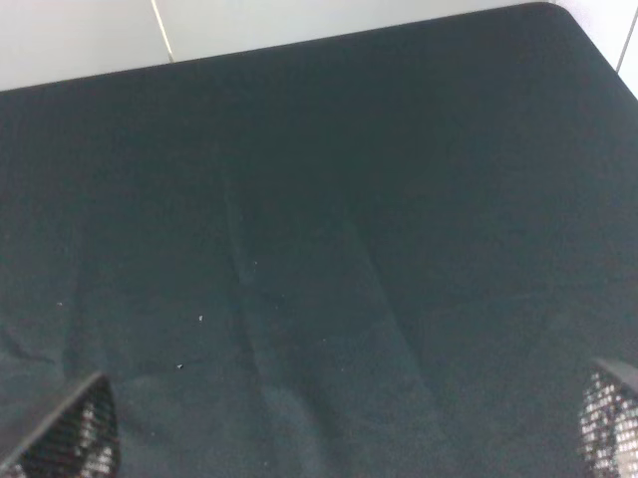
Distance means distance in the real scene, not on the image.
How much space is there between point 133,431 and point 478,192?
304 millimetres

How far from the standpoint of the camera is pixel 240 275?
450 mm

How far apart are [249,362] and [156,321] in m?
0.078

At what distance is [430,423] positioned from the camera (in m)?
0.367

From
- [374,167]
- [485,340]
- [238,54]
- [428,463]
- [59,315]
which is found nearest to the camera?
[428,463]

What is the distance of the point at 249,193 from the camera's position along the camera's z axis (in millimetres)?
503

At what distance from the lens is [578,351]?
0.389m

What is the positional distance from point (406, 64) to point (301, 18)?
0.116m

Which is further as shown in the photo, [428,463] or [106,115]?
[106,115]

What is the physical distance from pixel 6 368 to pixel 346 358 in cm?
23.0

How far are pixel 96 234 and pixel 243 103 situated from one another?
0.620 feet

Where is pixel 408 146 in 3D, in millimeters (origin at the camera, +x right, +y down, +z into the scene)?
(75, -80, 521)

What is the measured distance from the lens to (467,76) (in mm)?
572

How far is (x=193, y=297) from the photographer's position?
0.441 metres

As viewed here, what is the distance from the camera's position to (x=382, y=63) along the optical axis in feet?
1.962

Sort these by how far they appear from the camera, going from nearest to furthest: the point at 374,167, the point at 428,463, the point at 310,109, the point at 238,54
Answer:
the point at 428,463 < the point at 374,167 < the point at 310,109 < the point at 238,54

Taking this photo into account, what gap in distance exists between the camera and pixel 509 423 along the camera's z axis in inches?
14.30

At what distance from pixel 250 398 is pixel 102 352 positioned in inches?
4.40

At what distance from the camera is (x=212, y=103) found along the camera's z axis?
1.919ft

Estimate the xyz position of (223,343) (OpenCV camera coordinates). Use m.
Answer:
(-0.066, 0.070, 0.414)

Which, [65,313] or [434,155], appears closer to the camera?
[65,313]

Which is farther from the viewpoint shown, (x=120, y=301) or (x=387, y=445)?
(x=120, y=301)

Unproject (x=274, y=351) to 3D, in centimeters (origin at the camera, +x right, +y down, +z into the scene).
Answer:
(-3.1, 7.5, 40.7)
